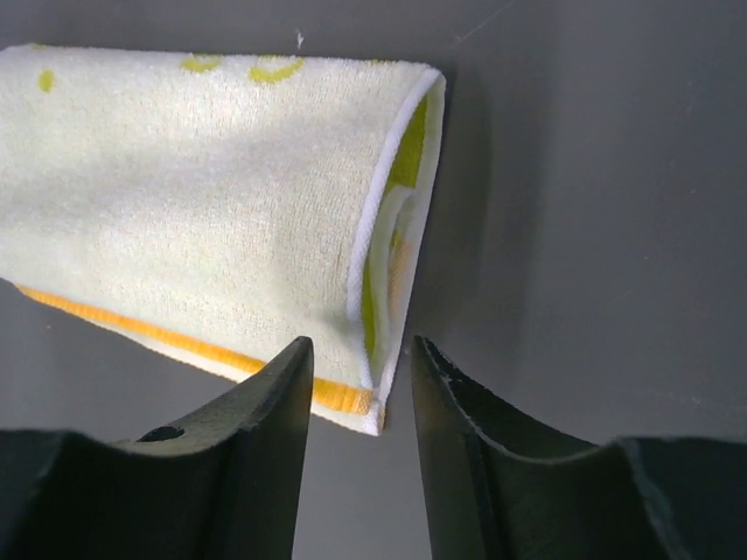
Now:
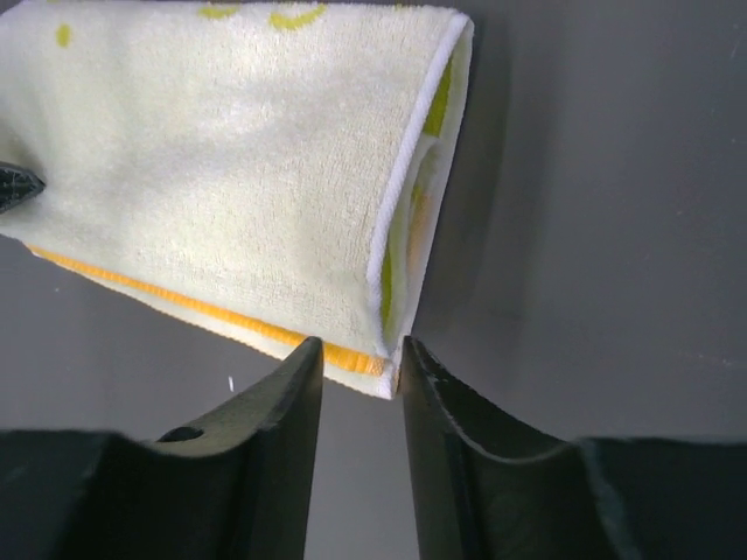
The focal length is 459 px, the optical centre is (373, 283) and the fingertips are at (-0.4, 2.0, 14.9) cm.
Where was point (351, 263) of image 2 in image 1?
[330, 302]
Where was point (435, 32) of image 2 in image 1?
[408, 82]
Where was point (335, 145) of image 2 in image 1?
[306, 185]
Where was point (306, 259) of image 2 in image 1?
[283, 298]
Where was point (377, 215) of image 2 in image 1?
[351, 254]
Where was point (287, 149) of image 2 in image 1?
[259, 190]
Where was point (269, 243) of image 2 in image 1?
[243, 282]
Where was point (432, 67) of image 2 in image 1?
[402, 110]
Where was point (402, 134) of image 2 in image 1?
[371, 172]
